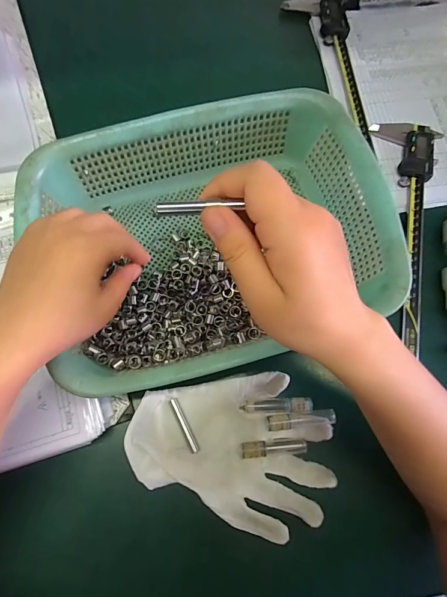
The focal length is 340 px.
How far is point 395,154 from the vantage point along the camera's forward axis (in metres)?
0.390

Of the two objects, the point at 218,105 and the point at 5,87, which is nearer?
the point at 218,105

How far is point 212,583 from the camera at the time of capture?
30.8cm

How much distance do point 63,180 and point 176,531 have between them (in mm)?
346

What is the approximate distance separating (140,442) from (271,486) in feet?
0.390

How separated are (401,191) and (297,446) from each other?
0.969ft

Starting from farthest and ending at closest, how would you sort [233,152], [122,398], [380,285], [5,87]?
[5,87]
[233,152]
[122,398]
[380,285]

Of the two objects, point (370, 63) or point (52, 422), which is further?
point (370, 63)

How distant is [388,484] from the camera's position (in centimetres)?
28.9

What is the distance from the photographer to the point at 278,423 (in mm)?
295

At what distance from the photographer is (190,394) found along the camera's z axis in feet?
1.028

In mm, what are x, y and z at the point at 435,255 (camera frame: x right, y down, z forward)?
(222, -45, 358)

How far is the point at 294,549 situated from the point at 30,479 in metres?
0.245

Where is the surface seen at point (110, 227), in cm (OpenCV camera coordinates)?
(-8.3, -5.2, 25.1)

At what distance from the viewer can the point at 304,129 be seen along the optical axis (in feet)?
1.086

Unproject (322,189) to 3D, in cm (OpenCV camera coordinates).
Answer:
(10.3, -11.3, 35.3)

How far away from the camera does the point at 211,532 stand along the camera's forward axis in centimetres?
32.6

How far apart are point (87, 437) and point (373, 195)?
31.8 cm

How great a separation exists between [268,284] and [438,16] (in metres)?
0.513

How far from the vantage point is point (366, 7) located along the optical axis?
1.456 feet

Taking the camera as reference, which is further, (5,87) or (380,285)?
(5,87)

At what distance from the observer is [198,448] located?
300 millimetres

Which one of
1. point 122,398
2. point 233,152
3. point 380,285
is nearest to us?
point 380,285
